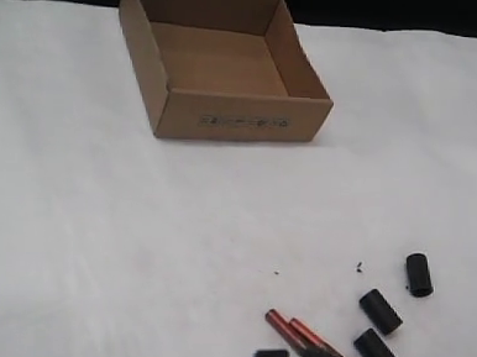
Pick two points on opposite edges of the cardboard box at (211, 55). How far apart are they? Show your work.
Real size: about 15.7 cm
Edge pixels: (129, 52), (308, 59)
Apparent size = sqrt((308 - 129)^2 + (59 - 52)^2) = 179 px
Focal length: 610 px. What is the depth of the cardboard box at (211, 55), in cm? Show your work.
Depth = focal length * real size / apparent size = 610 * 15.7 / 179 = 53.5 cm
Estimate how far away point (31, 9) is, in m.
0.51
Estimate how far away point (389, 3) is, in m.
0.76
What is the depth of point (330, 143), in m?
0.56
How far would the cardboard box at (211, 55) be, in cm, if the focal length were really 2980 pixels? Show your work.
Depth = focal length * real size / apparent size = 2980 * 15.7 / 179 = 261.4 cm
